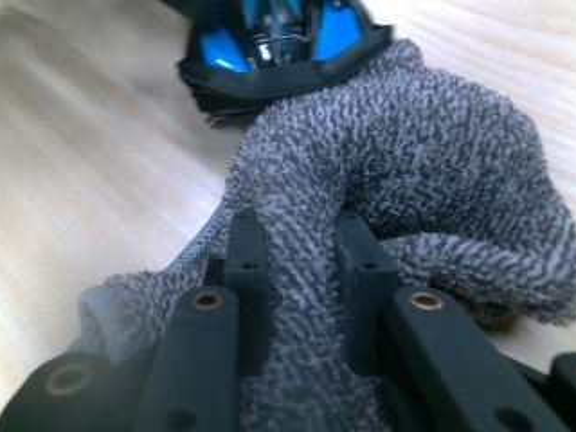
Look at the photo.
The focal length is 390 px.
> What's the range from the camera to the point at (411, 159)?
0.091 m
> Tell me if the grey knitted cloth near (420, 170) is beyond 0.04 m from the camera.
Yes
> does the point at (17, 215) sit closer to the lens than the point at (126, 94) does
Yes
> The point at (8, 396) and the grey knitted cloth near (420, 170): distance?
0.129 m
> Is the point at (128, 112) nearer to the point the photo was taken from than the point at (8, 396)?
No
